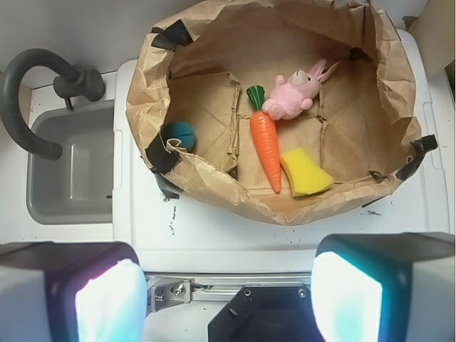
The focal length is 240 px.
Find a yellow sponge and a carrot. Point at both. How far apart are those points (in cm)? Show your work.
Yellow sponge: at (307, 172), depth ≈ 25.3 cm
Carrot: at (265, 149), depth ≈ 27.1 cm
Difference in the image plane ≈ 5.0 cm
Depth difference = 27.1 − 25.3 = 1.8 cm
Straight-line distance = √(difference in the image plane² + depth difference²) = √(5.0² + 1.8²) = 5.3 cm
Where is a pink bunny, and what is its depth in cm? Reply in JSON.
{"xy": [296, 91], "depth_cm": 26.2}
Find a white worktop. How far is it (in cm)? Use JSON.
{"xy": [214, 235], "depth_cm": 28.4}
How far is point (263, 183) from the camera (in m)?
0.282
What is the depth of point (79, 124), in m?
0.352
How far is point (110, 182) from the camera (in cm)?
33.3
